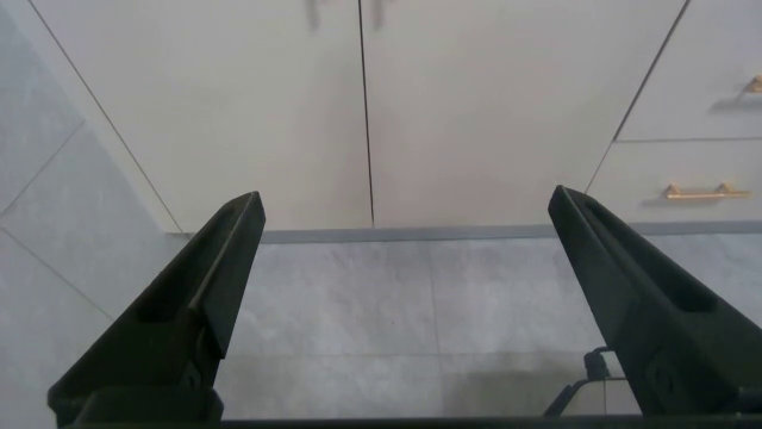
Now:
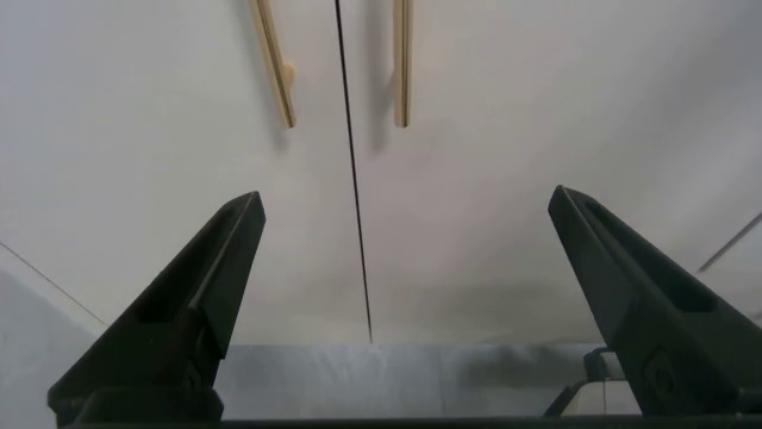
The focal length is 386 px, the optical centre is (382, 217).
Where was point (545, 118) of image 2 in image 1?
out of view
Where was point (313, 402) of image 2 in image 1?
[327, 282]
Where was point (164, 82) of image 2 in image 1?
out of view
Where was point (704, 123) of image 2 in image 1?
out of view
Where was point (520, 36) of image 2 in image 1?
out of view
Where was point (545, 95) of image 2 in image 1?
out of view
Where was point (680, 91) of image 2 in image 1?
out of view
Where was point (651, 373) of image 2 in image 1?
on the gripper
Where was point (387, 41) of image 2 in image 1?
out of view
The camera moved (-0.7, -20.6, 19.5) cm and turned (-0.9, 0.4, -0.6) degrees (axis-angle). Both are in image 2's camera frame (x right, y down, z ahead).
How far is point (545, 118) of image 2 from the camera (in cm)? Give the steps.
In image 1: out of view, so can't triangulate
Depth by eye ≈ 29.7 cm
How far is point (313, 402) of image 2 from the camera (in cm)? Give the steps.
In image 1: (327, 282)
Lens distortion: small
With the camera's turn undone = (327, 282) rotated by (0.9, -0.4, 0.6) degrees = (324, 275)
Disparity in y = 275 - 402 = -127 px
Pixels from centre = 275 - 217 = 58 px
Depth = (focal length × move down - pixels from centre × move ahead) / disparity = (386 × (-20.6) - 58 × 19.5) / (-127) = (-7951.6 - 1131) / (-127) = -9082.6 / (-127) = 71.5 cm
